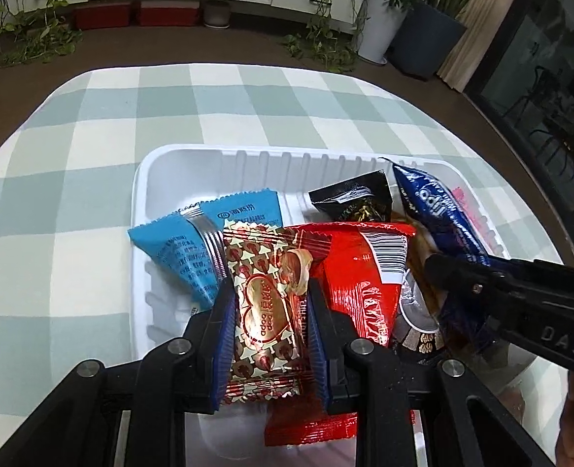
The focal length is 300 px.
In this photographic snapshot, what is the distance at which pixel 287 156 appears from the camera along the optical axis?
0.647 feet

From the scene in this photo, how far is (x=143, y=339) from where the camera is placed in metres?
0.108

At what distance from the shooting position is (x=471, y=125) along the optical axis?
5.564 ft

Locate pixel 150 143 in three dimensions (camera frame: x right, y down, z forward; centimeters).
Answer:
(-10.1, -6.5, 20.1)

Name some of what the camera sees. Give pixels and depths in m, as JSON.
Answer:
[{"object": "green-and-white checked cloth", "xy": [48, 191], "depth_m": 0.153}, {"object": "white plastic tray", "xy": [161, 171], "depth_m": 0.166}, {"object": "dark blue roll cake packet", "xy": [447, 220], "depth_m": 0.151}, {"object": "light blue packet", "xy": [190, 240], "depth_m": 0.125}, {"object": "red-and-gold candy packet", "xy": [266, 315], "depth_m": 0.113}, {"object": "red packet", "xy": [353, 284], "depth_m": 0.123}]

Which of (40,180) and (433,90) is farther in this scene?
(433,90)

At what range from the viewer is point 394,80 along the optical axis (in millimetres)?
1644

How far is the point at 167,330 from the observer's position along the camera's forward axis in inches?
5.04

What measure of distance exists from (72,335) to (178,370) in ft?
0.300

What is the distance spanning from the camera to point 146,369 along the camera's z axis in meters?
0.067

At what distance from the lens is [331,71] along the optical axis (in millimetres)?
1415

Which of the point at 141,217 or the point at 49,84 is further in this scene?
the point at 49,84

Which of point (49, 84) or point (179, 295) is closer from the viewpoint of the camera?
point (179, 295)

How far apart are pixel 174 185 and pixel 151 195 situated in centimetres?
2.0

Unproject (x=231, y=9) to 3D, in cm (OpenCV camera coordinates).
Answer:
(-31.1, -131.9, 141.8)

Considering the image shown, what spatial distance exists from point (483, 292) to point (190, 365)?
12.1 centimetres

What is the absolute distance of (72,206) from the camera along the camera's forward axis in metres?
0.154

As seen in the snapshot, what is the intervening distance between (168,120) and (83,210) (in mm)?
106
